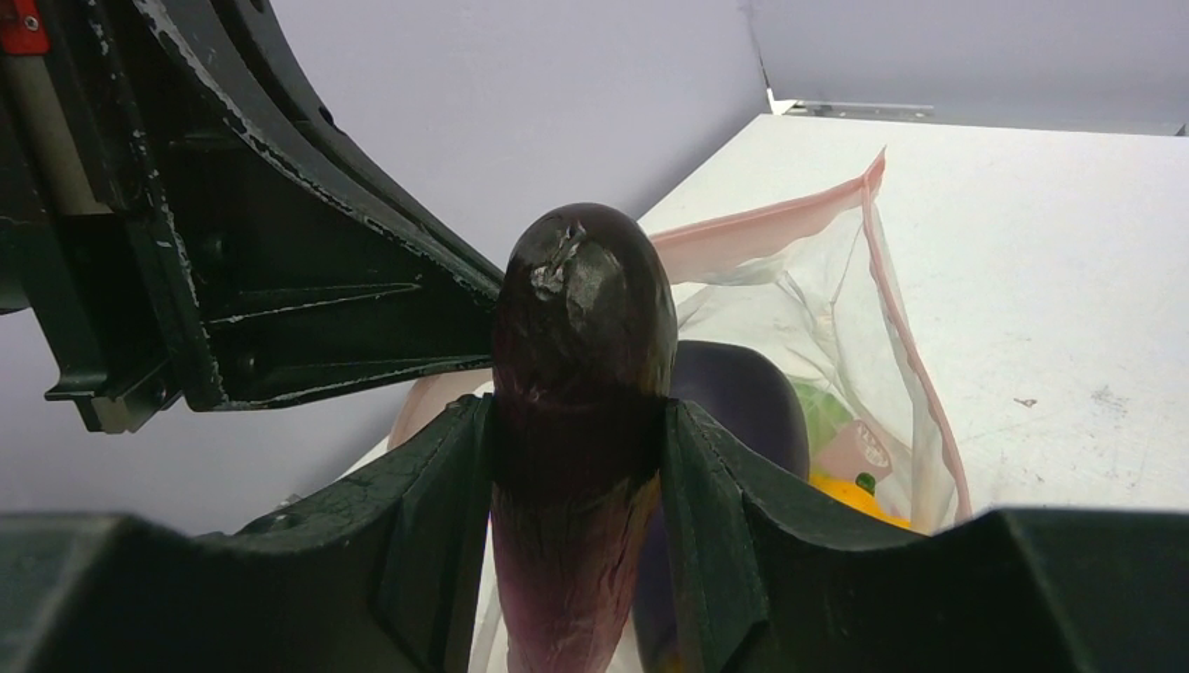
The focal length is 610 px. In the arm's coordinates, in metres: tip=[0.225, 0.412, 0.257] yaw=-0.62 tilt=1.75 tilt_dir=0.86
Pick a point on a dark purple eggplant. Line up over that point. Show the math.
Dark purple eggplant: pixel (583, 340)
Where the gripper would land: (577, 410)
Gap right in the image ≈ 0.015 m
Gap up in the image ≈ -0.010 m, after correcting for the viewing angle (in raw pixels, the point is above the landing spot)
Image right, in the arm's axes = (cos(yaw), sin(yaw)) = (cos(-0.62), sin(-0.62)) = (0.814, -0.581)
Image up, in the arm's axes = (-sin(yaw), cos(yaw)) = (0.581, 0.814)
Move = gap right * image right + gap up * image up = 0.015 * (0.814, -0.581) + (-0.010) * (0.581, 0.814) = (0.006, -0.017) m
Goal = tip + move = (0.225, 0.412) + (0.006, -0.017) = (0.231, 0.395) m
Length of the move = sqrt(0.006^2 + (-0.017)^2) = 0.018 m
Already lined up (within 0.02 m)? 0.018 < 0.02, so yes
